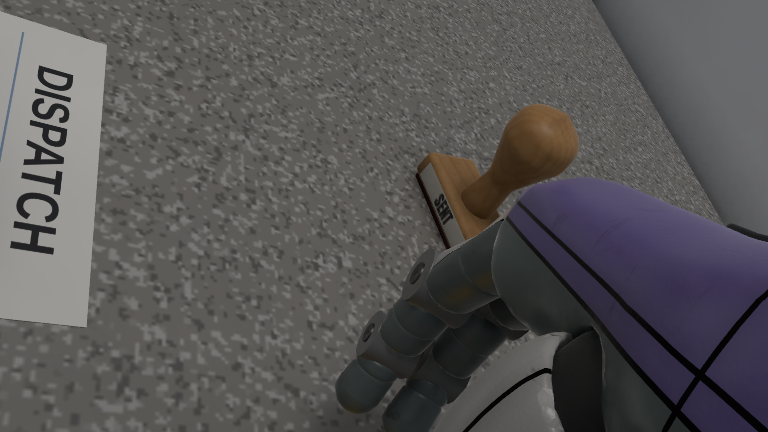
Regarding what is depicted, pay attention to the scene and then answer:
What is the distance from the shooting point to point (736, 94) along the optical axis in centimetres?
54.5

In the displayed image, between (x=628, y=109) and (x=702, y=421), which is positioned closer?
(x=702, y=421)

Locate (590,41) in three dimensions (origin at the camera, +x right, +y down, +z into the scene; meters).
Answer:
(0.184, -0.156, 0.616)

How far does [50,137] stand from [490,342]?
159mm

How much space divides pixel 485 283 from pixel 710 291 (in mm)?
83

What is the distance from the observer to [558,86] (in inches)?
20.07

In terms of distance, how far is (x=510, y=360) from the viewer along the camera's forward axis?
0.094 m

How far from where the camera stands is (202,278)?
0.759 feet

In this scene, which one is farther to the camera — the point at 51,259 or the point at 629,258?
the point at 51,259

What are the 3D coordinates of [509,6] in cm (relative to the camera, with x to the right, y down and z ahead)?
(10.1, -16.9, 55.6)

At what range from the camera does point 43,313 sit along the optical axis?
194mm

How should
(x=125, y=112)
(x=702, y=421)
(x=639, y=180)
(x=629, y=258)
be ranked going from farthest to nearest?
(x=639, y=180) > (x=125, y=112) > (x=629, y=258) > (x=702, y=421)

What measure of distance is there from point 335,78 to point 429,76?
7.8 centimetres

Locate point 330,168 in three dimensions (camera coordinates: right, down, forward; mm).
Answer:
(-24, -21, 304)

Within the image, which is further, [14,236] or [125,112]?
[125,112]

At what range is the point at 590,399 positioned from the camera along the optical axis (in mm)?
83

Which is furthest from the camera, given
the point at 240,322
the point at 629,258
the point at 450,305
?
the point at 240,322

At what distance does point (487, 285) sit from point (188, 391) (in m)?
0.101

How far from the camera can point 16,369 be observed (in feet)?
0.595

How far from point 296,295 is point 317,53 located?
15.5 centimetres

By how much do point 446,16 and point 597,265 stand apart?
0.406 m

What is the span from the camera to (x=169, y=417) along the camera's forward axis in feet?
0.644

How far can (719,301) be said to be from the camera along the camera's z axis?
0.234ft
